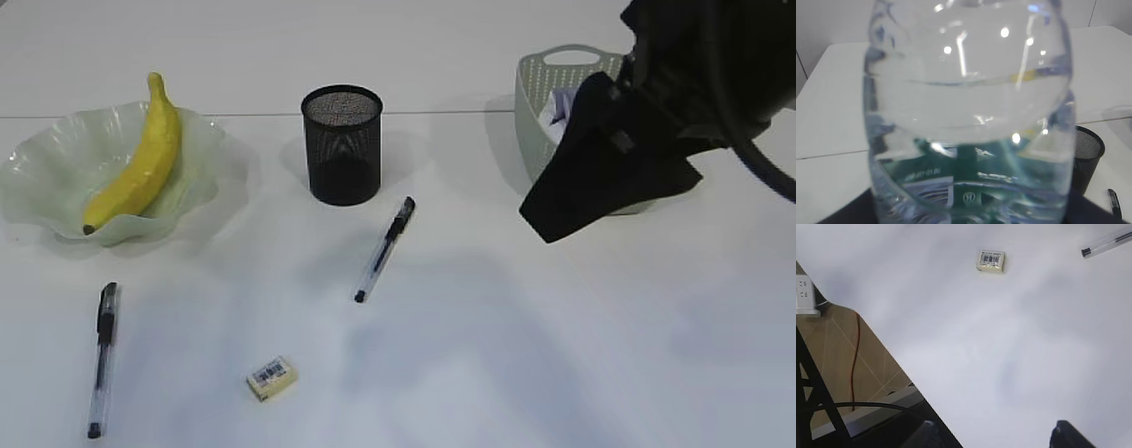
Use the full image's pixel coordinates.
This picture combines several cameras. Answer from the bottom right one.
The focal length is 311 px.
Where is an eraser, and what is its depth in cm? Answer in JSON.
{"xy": [991, 259], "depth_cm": 37.7}
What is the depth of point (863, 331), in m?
1.420
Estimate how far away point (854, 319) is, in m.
1.439
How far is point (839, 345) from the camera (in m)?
1.460
